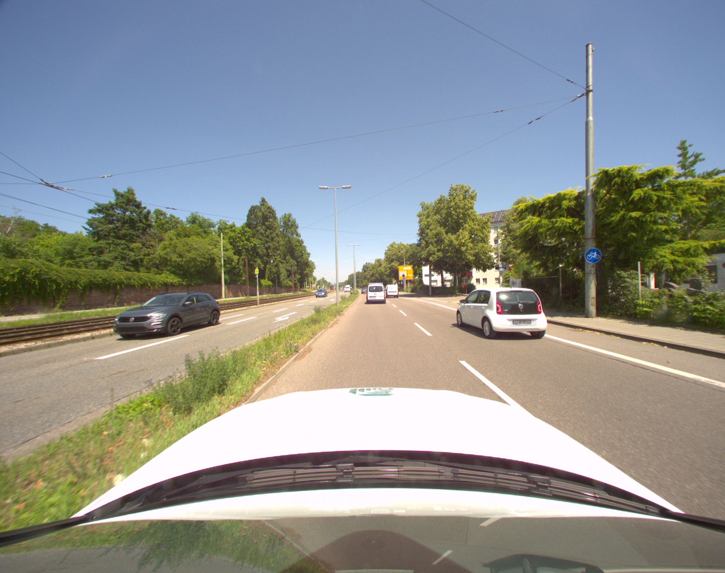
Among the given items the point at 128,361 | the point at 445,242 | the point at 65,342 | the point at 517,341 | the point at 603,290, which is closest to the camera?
the point at 128,361

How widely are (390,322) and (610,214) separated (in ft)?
33.4

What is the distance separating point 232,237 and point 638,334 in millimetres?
49682

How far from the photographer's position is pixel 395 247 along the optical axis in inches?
2816

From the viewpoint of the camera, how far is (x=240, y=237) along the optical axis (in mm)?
47908

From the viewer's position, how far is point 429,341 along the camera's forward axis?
7.40 metres

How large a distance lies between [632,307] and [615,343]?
172 inches

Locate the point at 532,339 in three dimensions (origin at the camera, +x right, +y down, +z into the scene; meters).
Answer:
(4.60, 1.49, 7.55)

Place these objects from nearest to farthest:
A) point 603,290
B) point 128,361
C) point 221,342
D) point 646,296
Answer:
point 128,361 → point 221,342 → point 646,296 → point 603,290

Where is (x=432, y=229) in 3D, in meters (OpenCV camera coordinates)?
(9.04, -7.59, 37.92)

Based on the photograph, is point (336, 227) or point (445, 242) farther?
point (445, 242)

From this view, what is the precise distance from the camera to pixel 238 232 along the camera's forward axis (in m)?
46.6

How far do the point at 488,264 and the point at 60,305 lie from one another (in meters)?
43.5

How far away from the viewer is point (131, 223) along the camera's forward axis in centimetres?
4331

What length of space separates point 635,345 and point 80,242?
90469 millimetres

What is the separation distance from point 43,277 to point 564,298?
109 feet

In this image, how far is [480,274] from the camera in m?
58.7

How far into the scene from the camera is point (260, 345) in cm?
654

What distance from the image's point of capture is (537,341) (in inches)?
286

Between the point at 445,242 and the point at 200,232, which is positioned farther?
the point at 200,232

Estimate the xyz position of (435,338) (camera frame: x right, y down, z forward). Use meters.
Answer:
(1.98, 1.52, 7.85)

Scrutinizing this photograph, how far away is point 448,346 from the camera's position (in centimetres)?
687

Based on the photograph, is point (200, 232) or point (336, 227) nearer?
point (336, 227)
